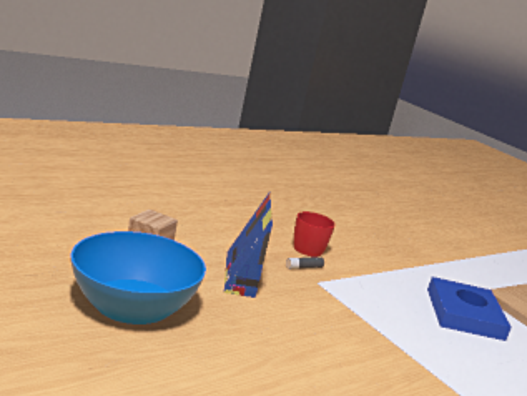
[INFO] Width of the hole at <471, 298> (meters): 0.041m
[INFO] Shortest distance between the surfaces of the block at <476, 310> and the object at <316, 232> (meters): 0.142m
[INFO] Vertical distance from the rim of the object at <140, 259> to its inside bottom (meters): 0.044m
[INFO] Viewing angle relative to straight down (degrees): 70 degrees
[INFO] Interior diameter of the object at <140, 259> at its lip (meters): 0.123m
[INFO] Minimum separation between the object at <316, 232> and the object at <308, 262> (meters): 0.020m
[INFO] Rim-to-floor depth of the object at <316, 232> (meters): 0.037m
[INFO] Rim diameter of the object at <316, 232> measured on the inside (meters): 0.050m
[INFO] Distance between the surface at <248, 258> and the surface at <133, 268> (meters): 0.121m
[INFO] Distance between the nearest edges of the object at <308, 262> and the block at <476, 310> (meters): 0.142m
